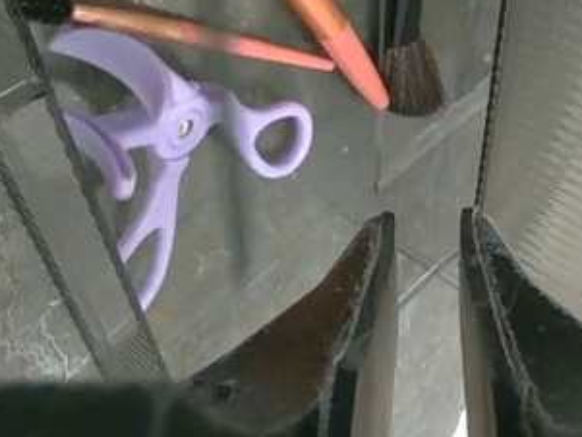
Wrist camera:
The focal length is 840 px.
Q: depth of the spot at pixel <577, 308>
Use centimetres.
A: The depth is 26.6 cm.
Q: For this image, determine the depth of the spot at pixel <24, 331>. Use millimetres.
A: Approximately 241 mm.
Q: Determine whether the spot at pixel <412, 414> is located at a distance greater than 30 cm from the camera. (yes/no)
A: yes
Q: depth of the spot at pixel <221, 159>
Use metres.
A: That's 0.262 m.
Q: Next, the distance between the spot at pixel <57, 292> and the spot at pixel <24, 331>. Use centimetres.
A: About 1.3 cm.
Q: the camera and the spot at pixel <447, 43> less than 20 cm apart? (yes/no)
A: no
